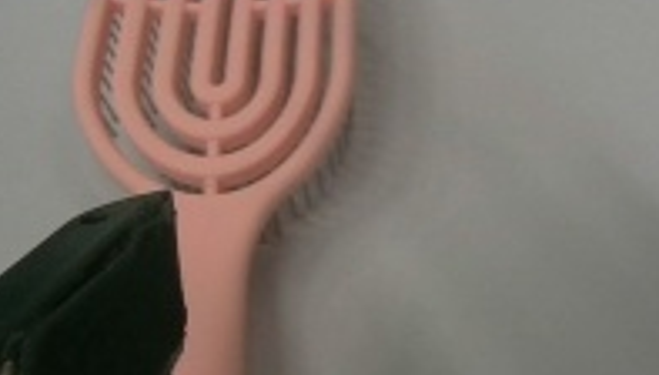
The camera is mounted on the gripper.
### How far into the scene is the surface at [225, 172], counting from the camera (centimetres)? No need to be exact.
18 centimetres

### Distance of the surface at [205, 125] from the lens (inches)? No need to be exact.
7 inches

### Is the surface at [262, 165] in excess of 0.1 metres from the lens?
Yes

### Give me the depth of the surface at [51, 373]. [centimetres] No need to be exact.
7 centimetres

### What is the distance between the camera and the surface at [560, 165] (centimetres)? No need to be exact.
20 centimetres

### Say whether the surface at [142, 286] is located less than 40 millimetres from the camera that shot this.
No

